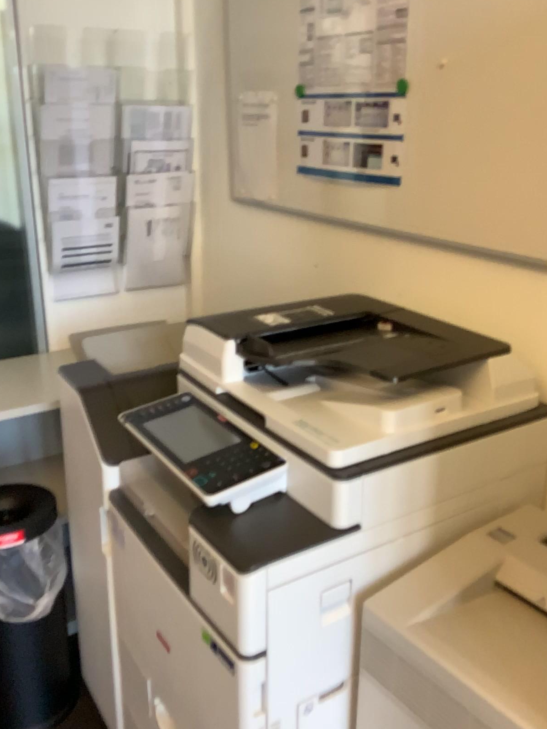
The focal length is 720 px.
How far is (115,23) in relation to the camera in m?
2.18

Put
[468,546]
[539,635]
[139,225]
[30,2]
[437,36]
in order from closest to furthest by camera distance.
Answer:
[539,635], [468,546], [437,36], [30,2], [139,225]

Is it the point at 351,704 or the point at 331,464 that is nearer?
the point at 331,464

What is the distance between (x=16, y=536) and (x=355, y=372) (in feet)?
3.17

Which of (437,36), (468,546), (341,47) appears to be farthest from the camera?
(341,47)

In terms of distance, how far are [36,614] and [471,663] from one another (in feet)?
3.97

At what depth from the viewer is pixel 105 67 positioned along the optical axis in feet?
7.17

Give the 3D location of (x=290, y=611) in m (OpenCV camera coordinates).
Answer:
(0.03, 0.38, 1.12)

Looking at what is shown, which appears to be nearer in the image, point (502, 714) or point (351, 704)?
point (502, 714)

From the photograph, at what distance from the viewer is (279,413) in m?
1.27

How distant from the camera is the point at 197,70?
2296 millimetres

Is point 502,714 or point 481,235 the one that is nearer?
point 502,714

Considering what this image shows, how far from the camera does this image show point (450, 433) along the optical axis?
1219mm

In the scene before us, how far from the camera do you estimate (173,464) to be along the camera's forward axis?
5.04 feet

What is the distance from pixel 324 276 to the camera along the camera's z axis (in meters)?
1.98

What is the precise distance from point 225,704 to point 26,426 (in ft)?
4.65

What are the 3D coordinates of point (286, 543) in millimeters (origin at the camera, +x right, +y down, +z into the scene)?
(20, 267, 1096)

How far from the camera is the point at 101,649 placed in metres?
1.90

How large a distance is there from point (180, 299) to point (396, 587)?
1.62m

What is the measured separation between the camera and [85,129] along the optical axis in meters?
2.14

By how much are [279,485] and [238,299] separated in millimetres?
1267

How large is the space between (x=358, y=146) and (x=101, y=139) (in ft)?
2.90

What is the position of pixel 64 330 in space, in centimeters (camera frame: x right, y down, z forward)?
(-68, -11, 235)
